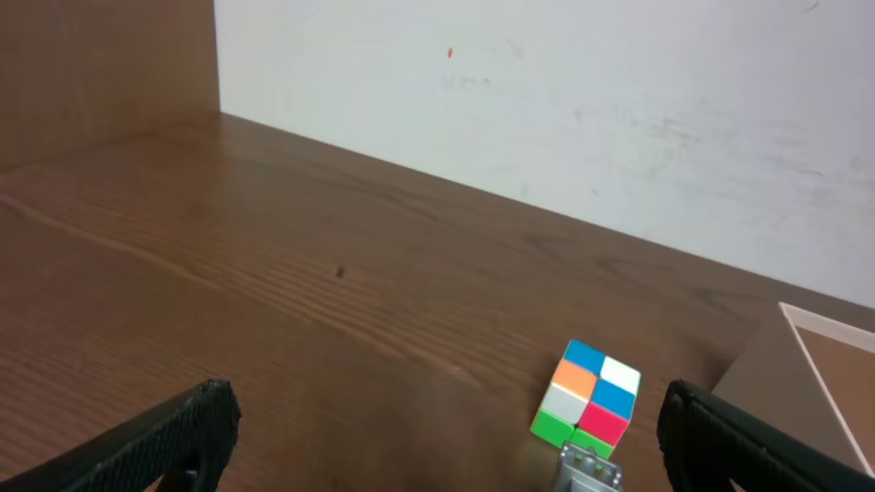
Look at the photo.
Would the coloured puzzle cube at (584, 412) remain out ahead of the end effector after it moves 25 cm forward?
no

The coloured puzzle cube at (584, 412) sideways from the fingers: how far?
The left-right offset of the coloured puzzle cube at (584, 412) with respect to the end effector is 89 mm right.

